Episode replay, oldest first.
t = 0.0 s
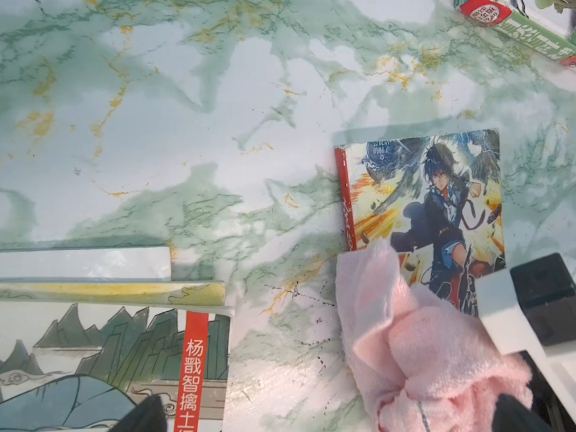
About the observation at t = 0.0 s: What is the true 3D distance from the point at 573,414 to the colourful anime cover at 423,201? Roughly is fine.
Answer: about 155 millimetres
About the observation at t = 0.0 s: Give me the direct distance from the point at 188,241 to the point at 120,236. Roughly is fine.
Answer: about 37 millimetres
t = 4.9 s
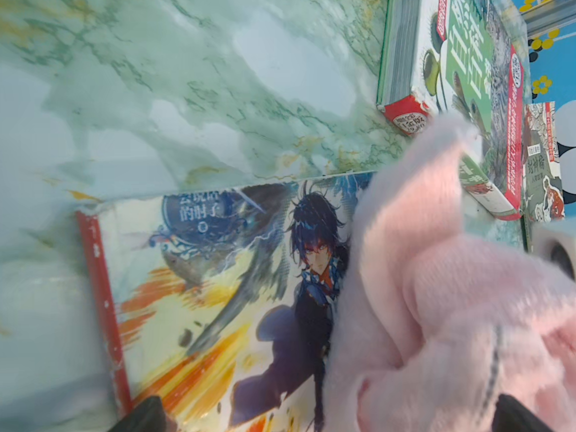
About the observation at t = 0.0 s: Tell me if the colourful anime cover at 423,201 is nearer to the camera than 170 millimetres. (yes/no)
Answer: no
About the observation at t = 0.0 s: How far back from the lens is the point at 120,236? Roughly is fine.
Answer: about 207 millimetres
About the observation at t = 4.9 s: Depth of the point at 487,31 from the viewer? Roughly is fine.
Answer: about 306 millimetres
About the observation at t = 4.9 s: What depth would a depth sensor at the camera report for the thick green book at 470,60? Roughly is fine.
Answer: about 272 millimetres
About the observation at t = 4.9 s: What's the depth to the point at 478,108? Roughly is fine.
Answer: about 275 millimetres
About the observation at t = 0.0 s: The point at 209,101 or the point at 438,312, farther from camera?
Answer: the point at 209,101
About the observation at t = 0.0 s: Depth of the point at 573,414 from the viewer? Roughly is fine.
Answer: about 160 millimetres
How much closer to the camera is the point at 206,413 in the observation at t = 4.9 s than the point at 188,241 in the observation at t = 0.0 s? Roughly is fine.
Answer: 104 millimetres
